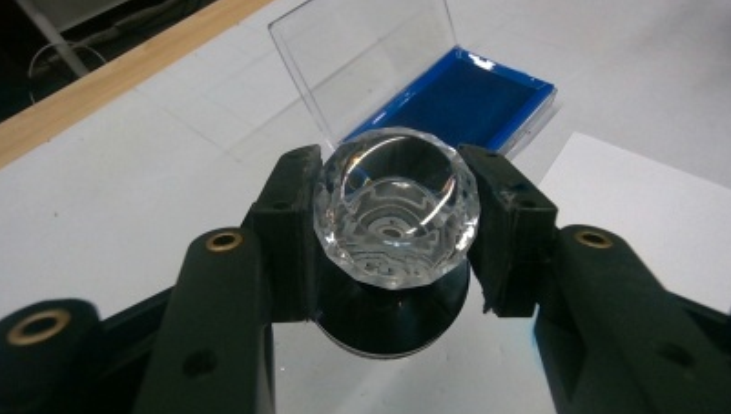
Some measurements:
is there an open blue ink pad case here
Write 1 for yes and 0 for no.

1

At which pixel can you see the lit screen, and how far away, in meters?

Not in frame

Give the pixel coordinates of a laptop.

Can't see any laptop

